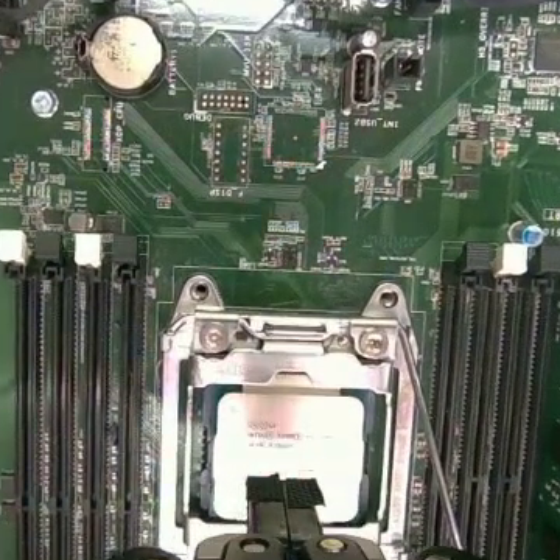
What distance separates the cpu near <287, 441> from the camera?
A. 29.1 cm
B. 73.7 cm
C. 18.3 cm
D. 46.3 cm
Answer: C.
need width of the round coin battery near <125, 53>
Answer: 2.2 cm.
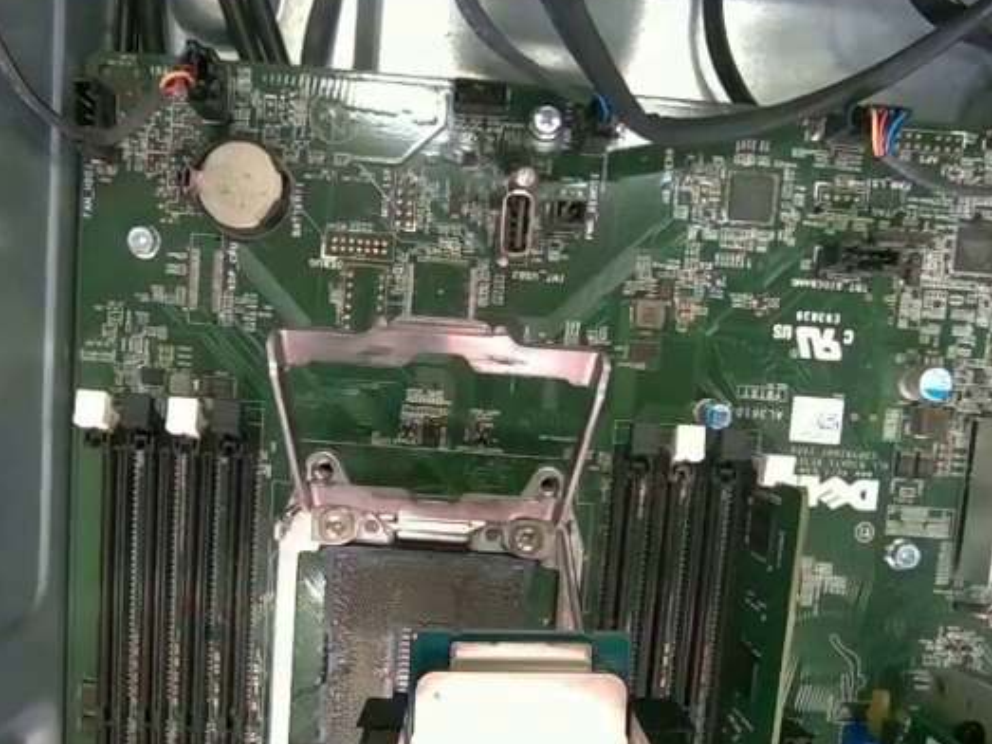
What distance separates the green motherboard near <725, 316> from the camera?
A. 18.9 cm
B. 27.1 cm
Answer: A.
